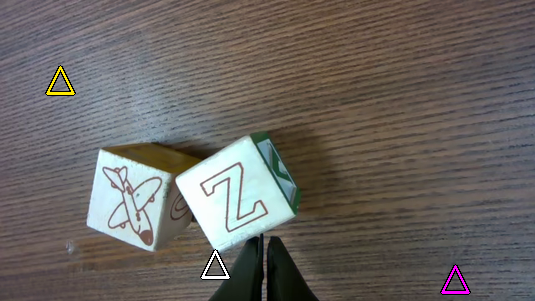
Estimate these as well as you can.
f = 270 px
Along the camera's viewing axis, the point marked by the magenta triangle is 105 millimeters out.
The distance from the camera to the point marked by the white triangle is 124 millimeters.
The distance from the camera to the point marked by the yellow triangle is 130 millimeters.
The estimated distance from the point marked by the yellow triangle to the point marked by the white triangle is 115 millimeters.
